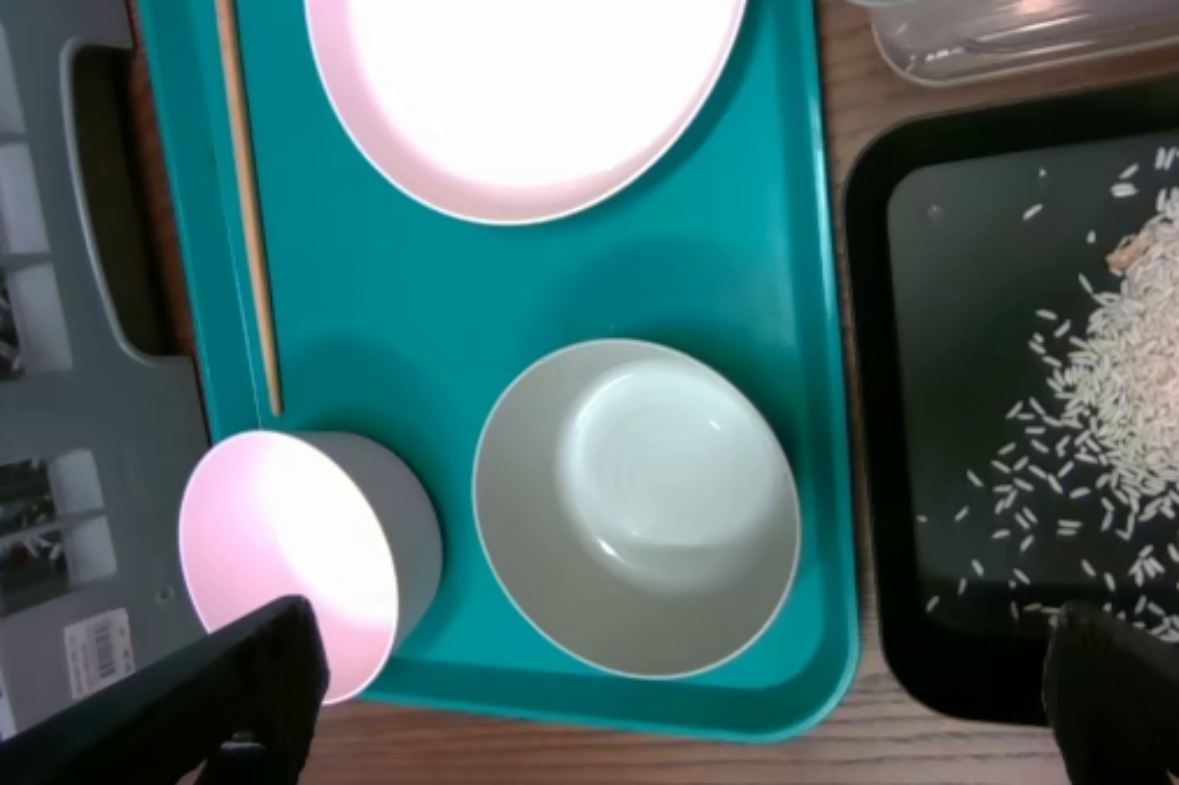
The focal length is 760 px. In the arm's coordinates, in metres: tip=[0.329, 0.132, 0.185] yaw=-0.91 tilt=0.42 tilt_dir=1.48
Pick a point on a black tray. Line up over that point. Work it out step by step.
Black tray: pixel (949, 180)
Going straight down, the gripper lands at: (844, 391)
Offset right in the picture ≈ 0.032 m
Offset up in the picture ≈ 0.072 m
Picture right, in the arm's axes = (cos(yaw), sin(yaw)) = (cos(-0.91), sin(-0.91)) = (0.614, -0.790)
Picture up, in the arm's axes = (-sin(yaw), cos(yaw)) = (0.790, 0.614)
Move = offset right × picture right + offset up × picture up = 0.032 × (0.614, -0.790) + 0.072 × (0.790, 0.614) = (0.077, 0.019) m
Goal = tip + move = (0.329, 0.132) + (0.077, 0.019) = (0.406, 0.151) m
Length of the move = √(0.077² + 0.019²) = 0.079 m
Lined up before the move (within 0.02 m)? 0.079 ≥ 0.02, so no
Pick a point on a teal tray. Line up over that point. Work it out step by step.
Teal tray: pixel (425, 299)
Going straight down, the gripper lands at: (844, 391)
Offset right in the picture ≈ -0.184 m
Offset up in the picture ≈ 0.028 m
Picture right, in the arm's axes = (cos(yaw), sin(yaw)) = (cos(-0.91), sin(-0.91)) = (0.614, -0.790)
Picture up, in the arm's axes = (-sin(yaw), cos(yaw)) = (0.790, 0.614)
Move = offset right × picture right + offset up × picture up = -0.184 × (0.614, -0.790) + 0.028 × (0.790, 0.614) = (-0.091, 0.163) m
Goal = tip + move = (0.329, 0.132) + (-0.091, 0.163) = (0.238, 0.295) m
Length of the move = √((-0.091)² + 0.163²) = 0.187 m
Lined up before the move (within 0.02 m)? 0.187 ≥ 0.02, so no
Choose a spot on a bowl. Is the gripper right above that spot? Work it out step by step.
Bowl: pixel (306, 508)
Going straight down, the gripper lands at: (844, 391)
Offset right in the picture ≈ -0.248 m
Offset up in the picture ≈ -0.072 m
Picture right, in the arm's axes = (cos(yaw), sin(yaw)) = (cos(-0.91), sin(-0.91)) = (0.614, -0.790)
Picture up, in the arm's axes = (-sin(yaw), cos(yaw)) = (0.790, 0.614)
Move = offset right × picture right + offset up × picture up = -0.248 × (0.614, -0.790) + (-0.072) × (0.790, 0.614) = (-0.209, 0.152) m
Goal = tip + move = (0.329, 0.132) + (-0.209, 0.152) = (0.120, 0.284) m
Length of the move = √((-0.209)² + 0.152²) = 0.258 m
Lined up (within 0.02 m)? 0.258 ≥ 0.02, so no
